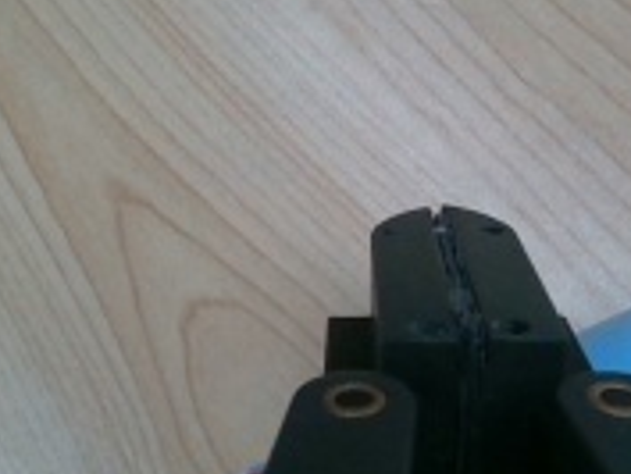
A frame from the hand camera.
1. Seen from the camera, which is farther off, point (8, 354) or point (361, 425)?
Point (8, 354).
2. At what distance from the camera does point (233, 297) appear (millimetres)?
145 mm.
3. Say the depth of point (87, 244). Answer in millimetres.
155 mm.
